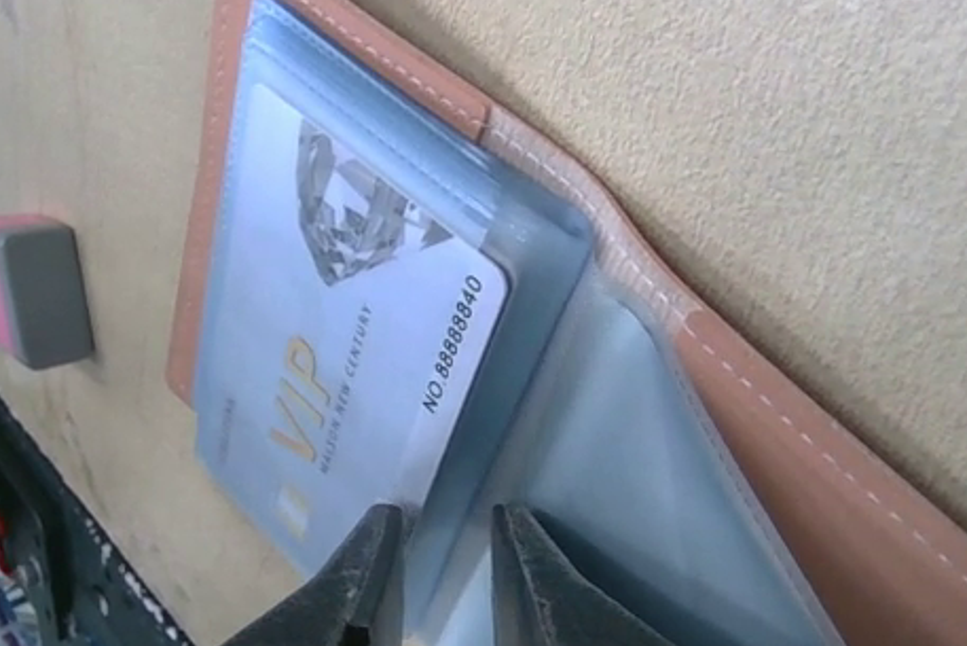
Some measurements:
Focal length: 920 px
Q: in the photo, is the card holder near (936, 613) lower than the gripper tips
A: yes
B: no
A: A
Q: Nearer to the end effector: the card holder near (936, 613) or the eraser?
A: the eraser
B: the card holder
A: B
